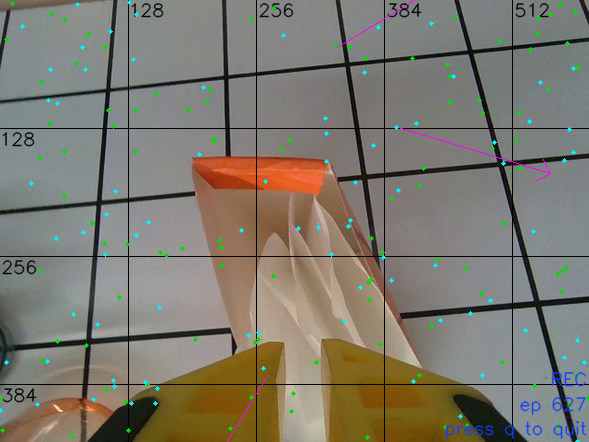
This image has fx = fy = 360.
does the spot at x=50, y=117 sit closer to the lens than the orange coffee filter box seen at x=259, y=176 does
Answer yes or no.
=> No
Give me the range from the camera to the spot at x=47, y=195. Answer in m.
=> About 0.277 m
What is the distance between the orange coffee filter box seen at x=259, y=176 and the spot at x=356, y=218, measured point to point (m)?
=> About 0.139 m
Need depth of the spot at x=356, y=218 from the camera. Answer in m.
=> About 0.257 m
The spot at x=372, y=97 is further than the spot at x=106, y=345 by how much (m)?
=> About 0.042 m
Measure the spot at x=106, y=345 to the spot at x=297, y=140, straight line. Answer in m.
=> About 0.198 m
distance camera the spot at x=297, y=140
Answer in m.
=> About 0.278 m
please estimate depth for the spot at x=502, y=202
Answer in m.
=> About 0.255 m
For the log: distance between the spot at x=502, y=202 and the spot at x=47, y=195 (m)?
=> About 0.338 m
